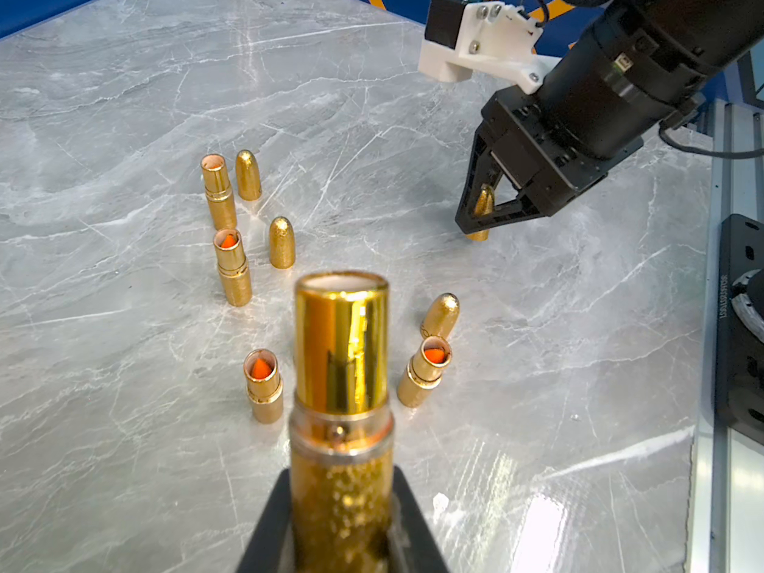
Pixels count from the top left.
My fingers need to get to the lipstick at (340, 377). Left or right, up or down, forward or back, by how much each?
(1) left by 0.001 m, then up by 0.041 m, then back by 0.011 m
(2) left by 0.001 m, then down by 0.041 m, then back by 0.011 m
(1) left by 0.001 m, then up by 0.041 m, then back by 0.011 m
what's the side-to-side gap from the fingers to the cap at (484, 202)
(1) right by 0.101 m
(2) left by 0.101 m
(1) right by 0.101 m
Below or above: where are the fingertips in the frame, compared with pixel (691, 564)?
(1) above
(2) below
(1) above
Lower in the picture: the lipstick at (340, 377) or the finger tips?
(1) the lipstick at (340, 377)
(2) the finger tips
(2) the finger tips
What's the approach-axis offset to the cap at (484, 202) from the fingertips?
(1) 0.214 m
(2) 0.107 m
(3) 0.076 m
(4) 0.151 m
(1) 0.214 m
